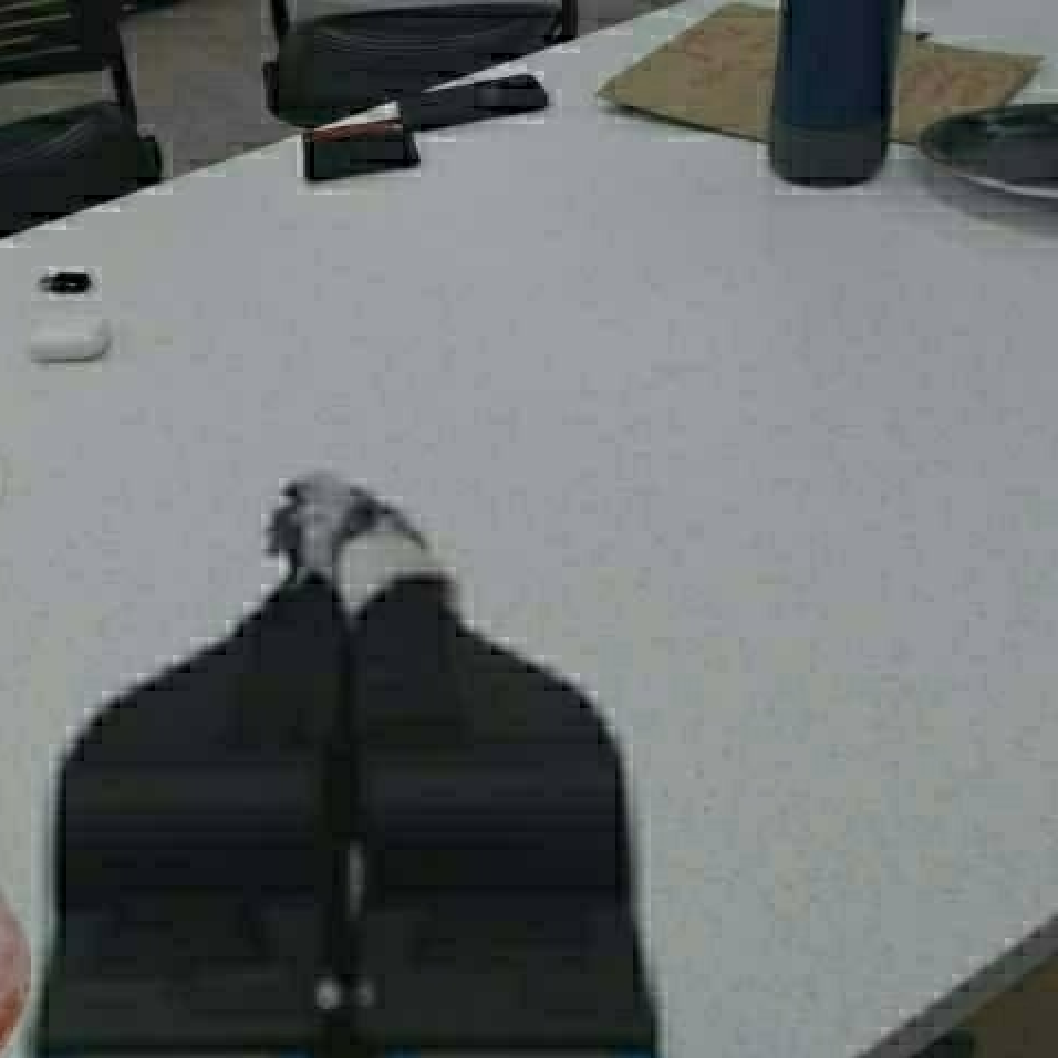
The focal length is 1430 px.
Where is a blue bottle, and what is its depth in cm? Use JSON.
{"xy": [833, 89], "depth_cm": 99.9}
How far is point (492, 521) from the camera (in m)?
0.79
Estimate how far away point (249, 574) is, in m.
0.77
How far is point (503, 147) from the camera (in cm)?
116.4
